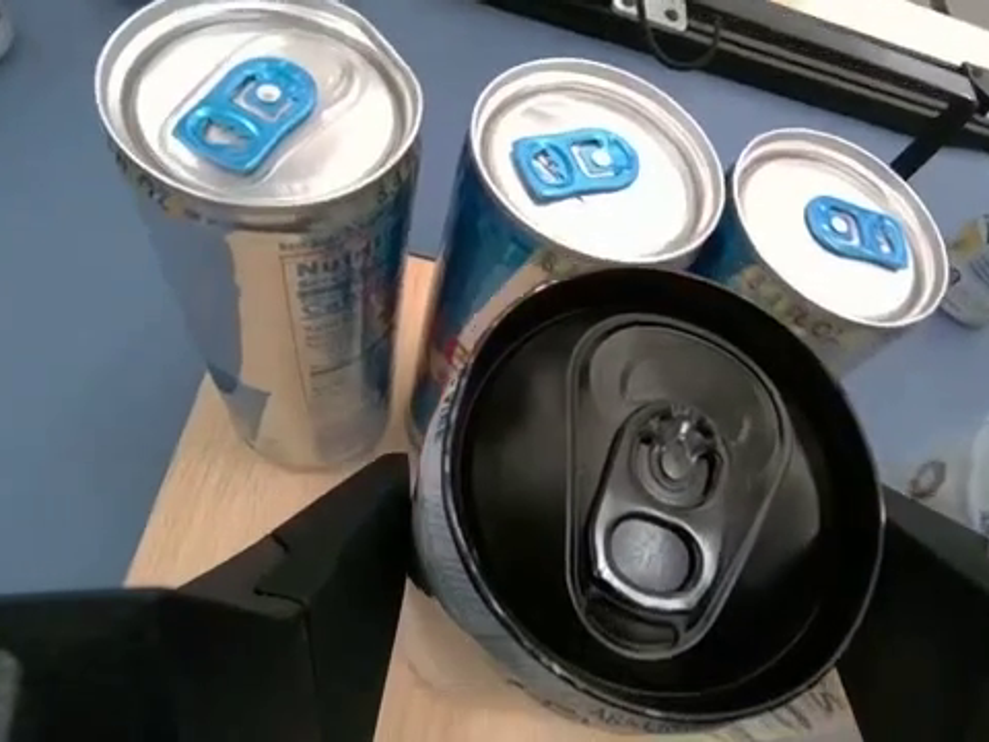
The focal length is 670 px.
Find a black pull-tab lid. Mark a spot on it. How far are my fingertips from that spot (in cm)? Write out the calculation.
Where the fingertips would meet: at (615, 491), depth ~ 10.9 cm
Black pull-tab lid: at (678, 425), depth ~ 8.5 cm
Forward = object depth - fingertip depth = 8.5 - 10.9 = -2.4 cm
Right of the fingertips ~ 0.6 cm
Down from the fingertips ~ -1.2 cm
Distance = sqrt(forward**2 + right**2 + down**2) = sqrt((-2.4)**2 + 0.6**2 + (-1.2)**2) = 2.7 cm
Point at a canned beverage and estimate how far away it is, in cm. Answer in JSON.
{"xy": [258, 93], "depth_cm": 11.3}
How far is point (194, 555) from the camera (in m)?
0.200
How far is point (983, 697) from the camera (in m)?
0.065
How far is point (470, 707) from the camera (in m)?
0.203
